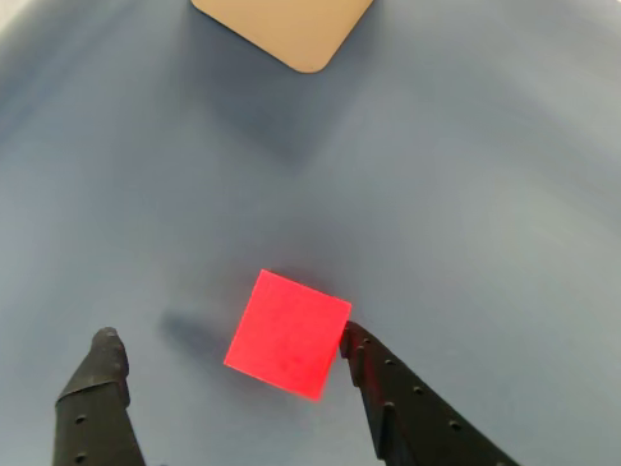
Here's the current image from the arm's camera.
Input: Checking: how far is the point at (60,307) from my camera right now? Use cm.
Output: 12.9 cm from the camera.
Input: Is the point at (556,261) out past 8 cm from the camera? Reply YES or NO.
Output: YES.
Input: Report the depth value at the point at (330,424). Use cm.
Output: It's 13.7 cm away.
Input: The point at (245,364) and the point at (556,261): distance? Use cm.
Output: About 14.6 cm apart.
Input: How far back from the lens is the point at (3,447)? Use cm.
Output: I'd estimate 12.2 cm.
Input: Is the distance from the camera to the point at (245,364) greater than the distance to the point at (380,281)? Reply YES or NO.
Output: NO.
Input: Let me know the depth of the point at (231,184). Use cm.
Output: The point at (231,184) sits about 14.0 cm away.
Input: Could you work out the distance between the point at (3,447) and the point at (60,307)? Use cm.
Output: About 6.4 cm apart.
